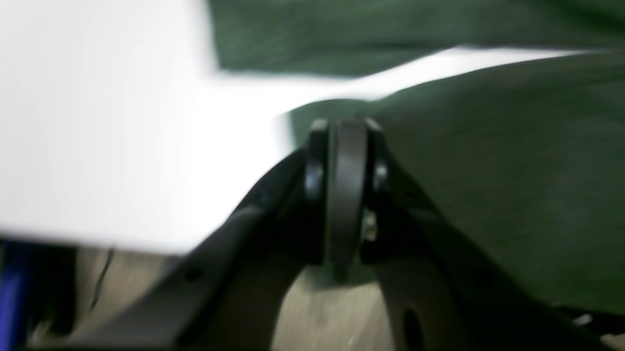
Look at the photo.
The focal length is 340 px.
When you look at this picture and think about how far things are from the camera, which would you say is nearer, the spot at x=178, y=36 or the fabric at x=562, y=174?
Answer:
Pretty sure it's the fabric at x=562, y=174.
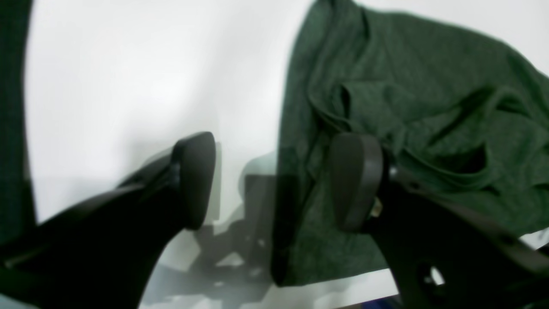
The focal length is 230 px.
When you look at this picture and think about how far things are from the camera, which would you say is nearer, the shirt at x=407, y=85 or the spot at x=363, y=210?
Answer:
Pretty sure it's the spot at x=363, y=210.
